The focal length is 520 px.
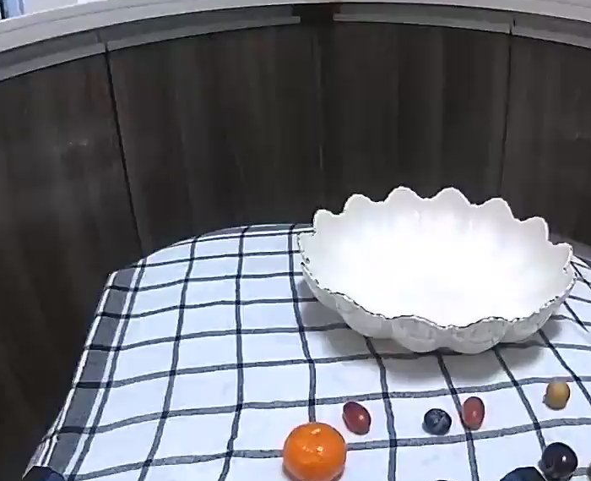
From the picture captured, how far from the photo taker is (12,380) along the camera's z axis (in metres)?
0.662

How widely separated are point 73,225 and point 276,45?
0.471 m

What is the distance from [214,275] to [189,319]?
0.090m

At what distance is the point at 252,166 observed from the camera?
3.043 ft

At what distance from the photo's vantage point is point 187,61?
762 mm

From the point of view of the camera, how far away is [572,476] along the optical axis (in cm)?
31.0

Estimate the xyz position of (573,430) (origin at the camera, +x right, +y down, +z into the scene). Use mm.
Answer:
(225, 143, 352)

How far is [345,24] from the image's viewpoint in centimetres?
90.1

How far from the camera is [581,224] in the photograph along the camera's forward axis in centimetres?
73.0

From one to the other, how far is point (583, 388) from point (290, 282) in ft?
1.086

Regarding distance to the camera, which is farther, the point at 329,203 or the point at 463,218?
the point at 329,203

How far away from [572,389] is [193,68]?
0.679 metres

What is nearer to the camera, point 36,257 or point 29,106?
point 29,106

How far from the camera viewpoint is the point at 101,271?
0.745m

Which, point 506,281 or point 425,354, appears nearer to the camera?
point 425,354

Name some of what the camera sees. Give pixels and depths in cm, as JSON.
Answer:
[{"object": "dark-fronted kitchen counter", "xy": [203, 28], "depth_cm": 76.4}, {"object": "white scalloped bowl", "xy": [436, 273], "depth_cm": 57.8}]

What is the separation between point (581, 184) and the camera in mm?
711

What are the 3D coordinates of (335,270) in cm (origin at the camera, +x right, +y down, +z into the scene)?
(4.3, 3.2, 55.8)
